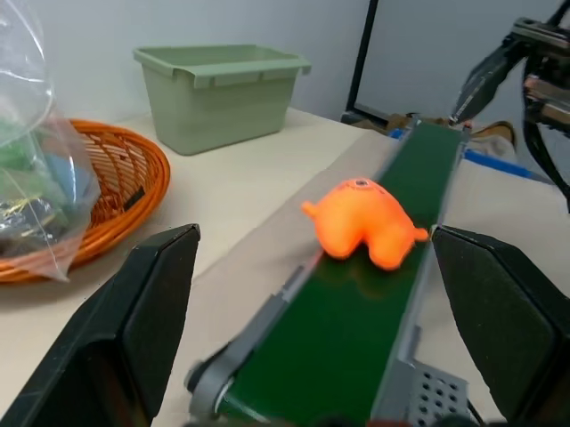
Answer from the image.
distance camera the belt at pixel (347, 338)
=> The distance between the lens and the belt at pixel (347, 338) is 0.240 m.
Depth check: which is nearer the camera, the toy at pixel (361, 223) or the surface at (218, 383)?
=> Checking the toy at pixel (361, 223) against the surface at (218, 383), the one with less depth is the surface at (218, 383).
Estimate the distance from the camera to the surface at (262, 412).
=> The range from the camera to the surface at (262, 412) is 0.194 m.
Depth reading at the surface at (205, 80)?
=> The distance from the camera to the surface at (205, 80) is 0.520 m.
